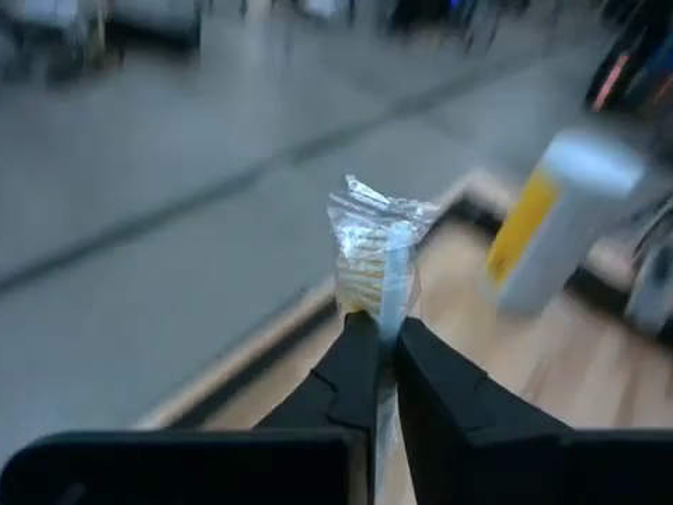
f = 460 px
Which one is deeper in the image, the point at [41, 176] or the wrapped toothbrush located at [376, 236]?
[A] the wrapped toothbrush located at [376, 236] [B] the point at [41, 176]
B
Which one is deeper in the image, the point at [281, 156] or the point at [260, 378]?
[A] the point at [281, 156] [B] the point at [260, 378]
A
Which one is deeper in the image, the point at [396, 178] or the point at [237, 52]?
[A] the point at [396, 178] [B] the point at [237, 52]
B
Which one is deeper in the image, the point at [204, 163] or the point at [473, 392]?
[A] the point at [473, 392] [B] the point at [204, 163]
B
